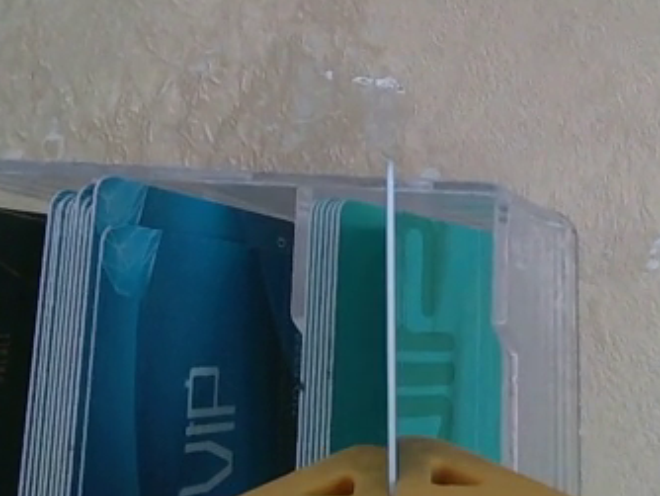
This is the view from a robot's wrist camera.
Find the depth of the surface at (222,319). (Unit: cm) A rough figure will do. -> about 13 cm
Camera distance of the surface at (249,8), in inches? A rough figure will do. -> about 7 in
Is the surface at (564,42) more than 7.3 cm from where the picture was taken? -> yep
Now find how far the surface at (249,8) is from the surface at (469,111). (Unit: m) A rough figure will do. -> about 0.06 m
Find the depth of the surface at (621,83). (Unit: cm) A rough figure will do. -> about 17 cm
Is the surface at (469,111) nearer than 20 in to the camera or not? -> yep
